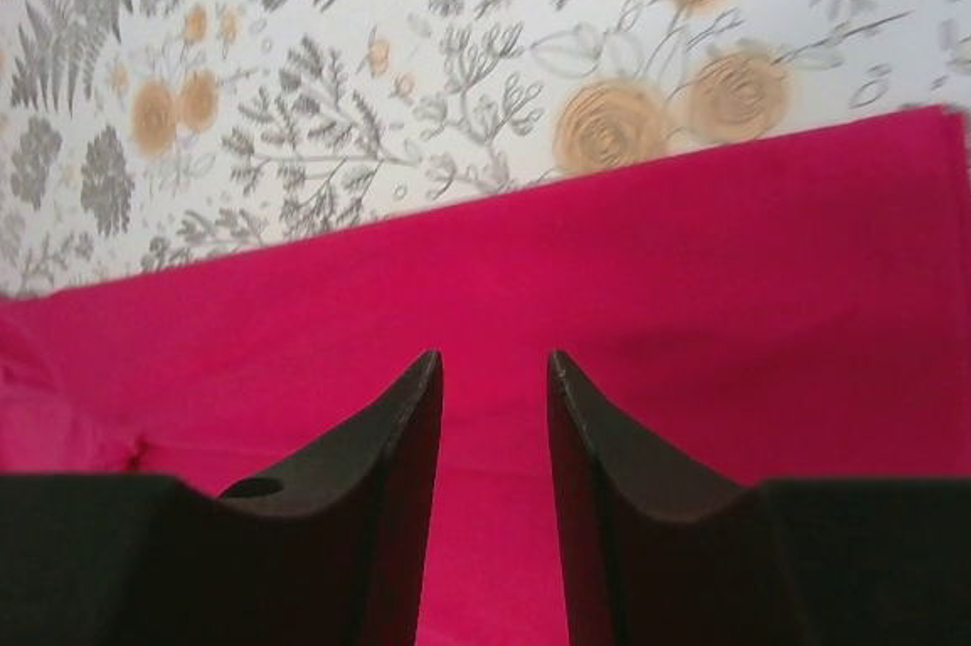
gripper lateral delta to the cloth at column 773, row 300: Right: 7.8 centimeters
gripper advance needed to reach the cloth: 3.4 centimeters
